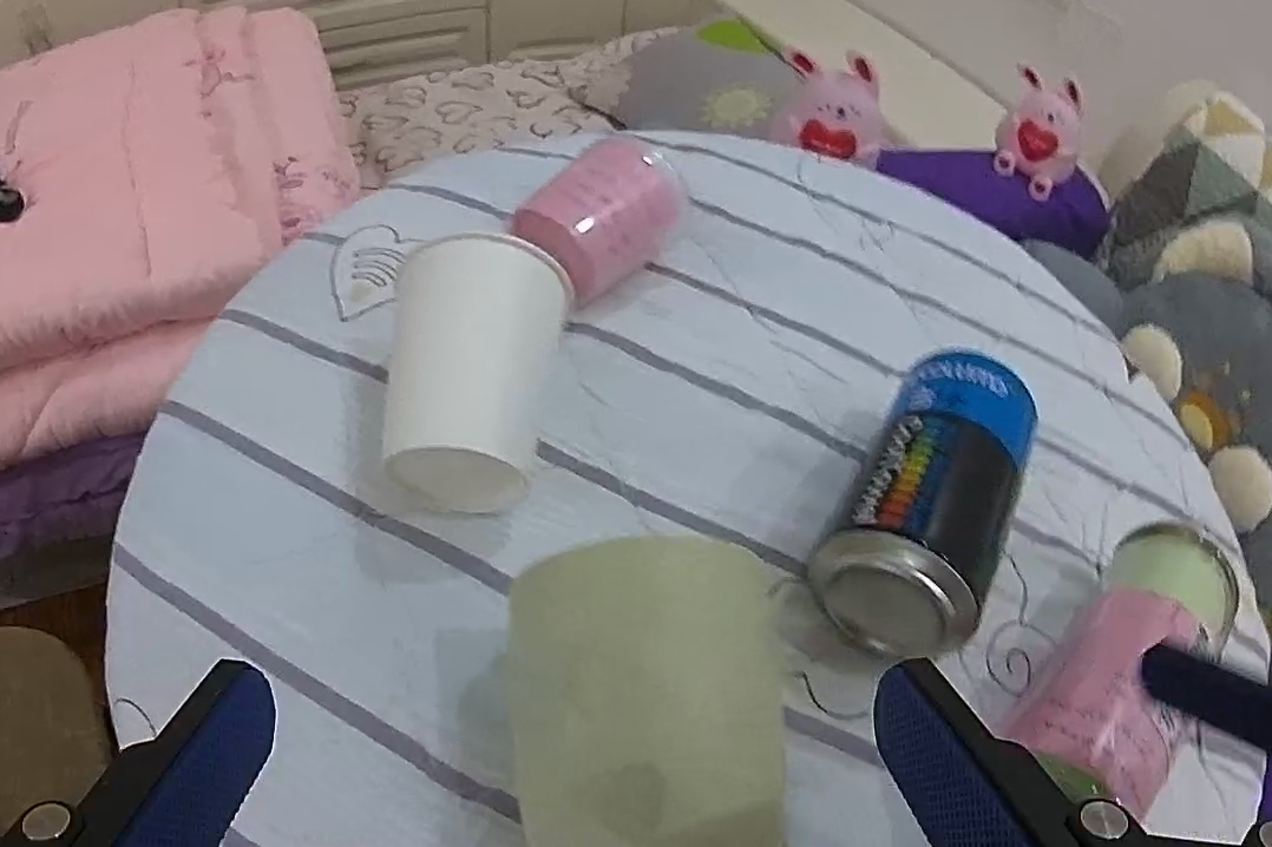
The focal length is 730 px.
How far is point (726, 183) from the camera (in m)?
0.416
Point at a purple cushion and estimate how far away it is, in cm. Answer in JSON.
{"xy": [1073, 221], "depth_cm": 74.0}
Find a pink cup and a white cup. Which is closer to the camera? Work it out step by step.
Pink cup: pixel (608, 210), depth ≈ 31.4 cm
White cup: pixel (483, 300), depth ≈ 25.6 cm
Depths: 25.6 < 31.4
Closer to the camera: white cup
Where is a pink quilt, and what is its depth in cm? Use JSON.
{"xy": [175, 145], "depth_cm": 76.1}
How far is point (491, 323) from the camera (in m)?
0.254
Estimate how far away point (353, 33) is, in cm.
158.2
